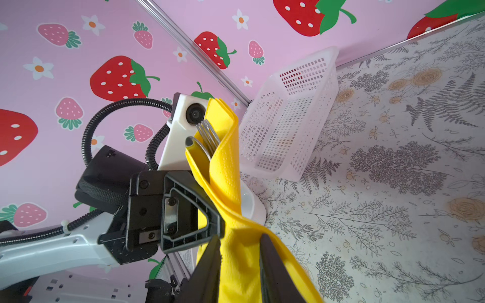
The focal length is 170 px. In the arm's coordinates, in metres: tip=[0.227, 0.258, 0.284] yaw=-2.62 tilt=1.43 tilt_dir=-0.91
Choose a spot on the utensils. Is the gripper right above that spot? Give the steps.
Utensils: at (206, 137)
Going straight down, the gripper lands at: (240, 246)
Offset right in the picture: about -0.003 m
Offset up in the picture: about 0.067 m
Picture right, in the arm's axes = (cos(yaw), sin(yaw)) = (cos(-2.62), sin(-2.62)) = (-0.867, -0.498)
Picture up, in the arm's axes = (-sin(yaw), cos(yaw)) = (0.498, -0.867)
Move = offset right * picture right + offset up * picture up = -0.003 * (-0.867, -0.498) + 0.067 * (0.498, -0.867) = (0.036, -0.057) m
Target = tip + move = (0.227, 0.258) + (0.036, -0.057) = (0.263, 0.201) m
Length of the move = sqrt(0.036^2 + (-0.057)^2) = 0.067 m
Lined up (within 0.02 m)? 0.067 >= 0.02, so no
